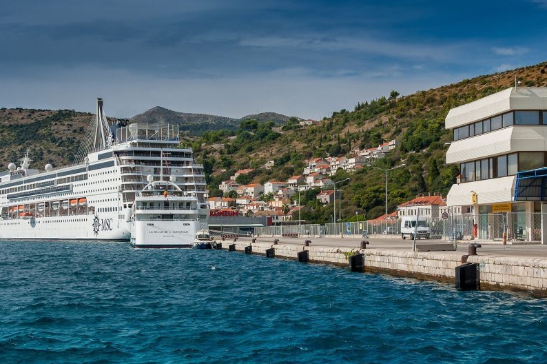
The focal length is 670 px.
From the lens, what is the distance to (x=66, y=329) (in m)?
18.3

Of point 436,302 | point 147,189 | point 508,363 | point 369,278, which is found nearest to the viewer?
point 508,363

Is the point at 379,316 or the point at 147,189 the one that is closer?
the point at 379,316

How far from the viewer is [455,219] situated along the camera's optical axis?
34.8 metres

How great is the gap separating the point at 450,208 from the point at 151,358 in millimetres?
39529

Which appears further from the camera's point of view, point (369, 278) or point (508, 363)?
point (369, 278)

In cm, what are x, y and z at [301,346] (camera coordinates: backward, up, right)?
(-1576, -387, 66)

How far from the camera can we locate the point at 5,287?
1166 inches

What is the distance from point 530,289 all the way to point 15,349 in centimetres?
1581

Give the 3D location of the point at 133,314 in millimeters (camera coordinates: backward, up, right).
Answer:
(-21060, -4195, -4455)

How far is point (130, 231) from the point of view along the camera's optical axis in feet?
248

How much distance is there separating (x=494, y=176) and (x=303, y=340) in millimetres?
29487

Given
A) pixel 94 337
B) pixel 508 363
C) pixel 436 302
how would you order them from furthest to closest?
pixel 436 302, pixel 94 337, pixel 508 363

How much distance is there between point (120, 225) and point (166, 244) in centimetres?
1233

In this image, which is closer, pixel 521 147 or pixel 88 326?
pixel 88 326

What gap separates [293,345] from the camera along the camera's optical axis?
15.8 meters

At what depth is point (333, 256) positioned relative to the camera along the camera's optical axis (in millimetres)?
37787

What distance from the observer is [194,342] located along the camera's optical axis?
1637 cm

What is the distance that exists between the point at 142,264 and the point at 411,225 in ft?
83.2

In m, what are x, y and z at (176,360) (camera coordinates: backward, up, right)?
(-14.45, -3.90, -2.12)

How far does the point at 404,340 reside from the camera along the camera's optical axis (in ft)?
53.4

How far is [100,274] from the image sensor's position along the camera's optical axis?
35.6 m

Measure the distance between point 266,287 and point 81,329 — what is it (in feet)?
37.0
